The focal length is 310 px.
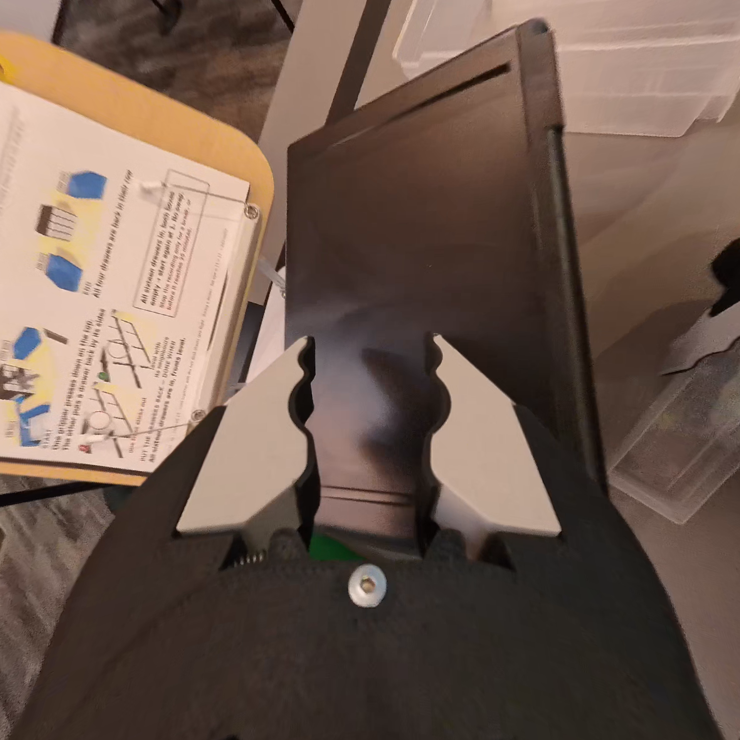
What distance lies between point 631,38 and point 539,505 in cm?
50.6

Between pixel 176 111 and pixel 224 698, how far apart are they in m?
0.39

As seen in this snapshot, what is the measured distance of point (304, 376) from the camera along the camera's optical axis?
105mm

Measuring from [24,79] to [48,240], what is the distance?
0.398 feet

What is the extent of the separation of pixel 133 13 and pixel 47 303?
3.69 m

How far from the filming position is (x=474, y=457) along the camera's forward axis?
75 millimetres

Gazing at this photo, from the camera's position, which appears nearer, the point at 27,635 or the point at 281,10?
the point at 281,10

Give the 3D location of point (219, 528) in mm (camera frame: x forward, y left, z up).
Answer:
(61, 29, -31)

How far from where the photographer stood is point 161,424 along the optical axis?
28.2 cm

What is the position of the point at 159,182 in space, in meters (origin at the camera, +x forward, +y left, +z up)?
(0.259, 0.176, 0.156)

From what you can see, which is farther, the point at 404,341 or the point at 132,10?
the point at 132,10

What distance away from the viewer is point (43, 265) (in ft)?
0.82

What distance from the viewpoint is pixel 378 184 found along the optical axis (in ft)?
0.59

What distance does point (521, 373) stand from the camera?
0.14 metres

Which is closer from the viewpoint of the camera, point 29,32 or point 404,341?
point 404,341

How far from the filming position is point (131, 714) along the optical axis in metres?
0.04

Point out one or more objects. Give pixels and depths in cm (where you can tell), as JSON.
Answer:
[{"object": "tan wooden board", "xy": [176, 116], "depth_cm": 27.4}, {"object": "black cabinet", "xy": [420, 224], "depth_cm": 16.6}, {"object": "printed instruction sheet", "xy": [120, 280], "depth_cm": 26.6}, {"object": "clear storage bin", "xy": [640, 68]}]

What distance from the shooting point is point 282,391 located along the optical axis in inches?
3.82
